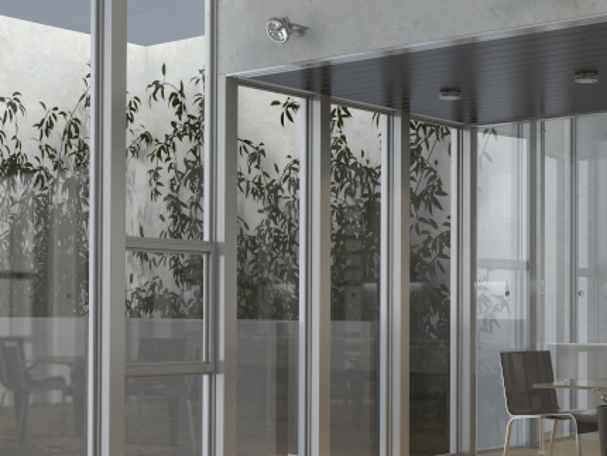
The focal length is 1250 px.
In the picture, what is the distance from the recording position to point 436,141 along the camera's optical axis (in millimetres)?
9998

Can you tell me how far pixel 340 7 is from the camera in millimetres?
7502

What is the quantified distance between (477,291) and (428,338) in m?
0.61

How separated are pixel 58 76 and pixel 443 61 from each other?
89.0 inches

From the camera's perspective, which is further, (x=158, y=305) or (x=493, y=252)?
(x=493, y=252)

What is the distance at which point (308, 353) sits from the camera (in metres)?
8.75

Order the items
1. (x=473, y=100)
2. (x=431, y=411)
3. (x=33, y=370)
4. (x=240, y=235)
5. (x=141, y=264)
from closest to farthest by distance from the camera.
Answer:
(x=33, y=370)
(x=141, y=264)
(x=240, y=235)
(x=473, y=100)
(x=431, y=411)

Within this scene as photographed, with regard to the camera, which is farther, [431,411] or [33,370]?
[431,411]

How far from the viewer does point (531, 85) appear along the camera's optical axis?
833cm

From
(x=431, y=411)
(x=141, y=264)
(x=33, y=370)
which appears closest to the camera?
(x=33, y=370)

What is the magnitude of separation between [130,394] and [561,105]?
3802 mm

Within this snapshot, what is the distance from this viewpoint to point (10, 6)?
23.3 feet

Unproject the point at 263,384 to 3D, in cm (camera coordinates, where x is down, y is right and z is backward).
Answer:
(106, -27, -844)

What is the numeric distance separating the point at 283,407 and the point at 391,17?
285 centimetres

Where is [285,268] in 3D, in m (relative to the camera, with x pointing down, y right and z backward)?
(0.28, -0.12, -8.64)

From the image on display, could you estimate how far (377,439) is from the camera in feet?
30.5

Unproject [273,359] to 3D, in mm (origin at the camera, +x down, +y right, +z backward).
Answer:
(893, -204, -8513)

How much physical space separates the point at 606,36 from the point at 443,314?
366 centimetres

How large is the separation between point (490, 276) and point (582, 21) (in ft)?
12.6

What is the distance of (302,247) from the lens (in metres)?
8.78

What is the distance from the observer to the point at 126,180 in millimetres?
7652

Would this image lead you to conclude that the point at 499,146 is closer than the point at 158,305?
No

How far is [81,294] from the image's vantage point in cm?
737
